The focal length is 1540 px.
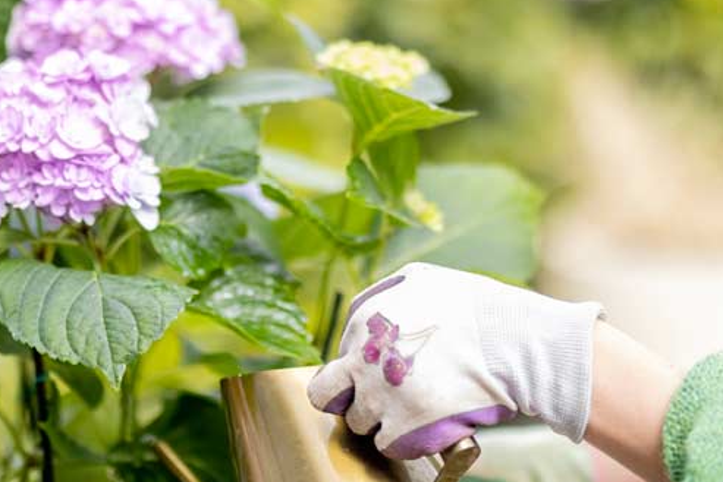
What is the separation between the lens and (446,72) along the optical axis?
325 cm

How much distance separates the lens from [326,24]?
2.67m

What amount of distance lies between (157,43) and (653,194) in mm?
3199

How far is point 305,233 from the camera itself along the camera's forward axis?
1234 mm

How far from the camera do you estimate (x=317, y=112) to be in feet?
8.50

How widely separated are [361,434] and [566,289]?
9.34ft

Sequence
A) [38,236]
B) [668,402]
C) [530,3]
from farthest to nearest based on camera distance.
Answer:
[530,3]
[38,236]
[668,402]

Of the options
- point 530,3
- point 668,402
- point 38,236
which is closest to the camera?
point 668,402

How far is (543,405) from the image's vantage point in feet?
2.83

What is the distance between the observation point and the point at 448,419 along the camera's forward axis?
842 mm

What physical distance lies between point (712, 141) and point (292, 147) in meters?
1.74

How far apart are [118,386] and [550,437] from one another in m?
0.45

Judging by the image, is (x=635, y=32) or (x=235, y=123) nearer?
(x=235, y=123)

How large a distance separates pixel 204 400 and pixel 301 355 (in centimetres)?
14

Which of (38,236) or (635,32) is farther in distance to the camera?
(635,32)

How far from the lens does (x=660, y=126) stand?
392 centimetres

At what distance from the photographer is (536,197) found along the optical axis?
1.23m

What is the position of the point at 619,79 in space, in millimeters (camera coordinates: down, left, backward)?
(-410, -657, -3879)

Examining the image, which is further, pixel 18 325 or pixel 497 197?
pixel 497 197

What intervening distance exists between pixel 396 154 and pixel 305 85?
4.4 inches

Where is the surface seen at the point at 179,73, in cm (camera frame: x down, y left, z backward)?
(-13, 14, -116)

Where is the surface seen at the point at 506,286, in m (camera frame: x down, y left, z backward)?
(0.03, -0.08, -0.89)

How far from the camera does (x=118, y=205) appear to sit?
1040 mm
